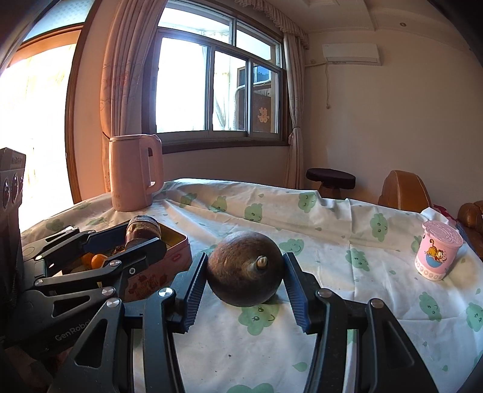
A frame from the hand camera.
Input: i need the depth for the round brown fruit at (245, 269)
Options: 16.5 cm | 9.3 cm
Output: 9.3 cm
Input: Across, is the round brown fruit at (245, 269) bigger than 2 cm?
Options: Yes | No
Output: Yes
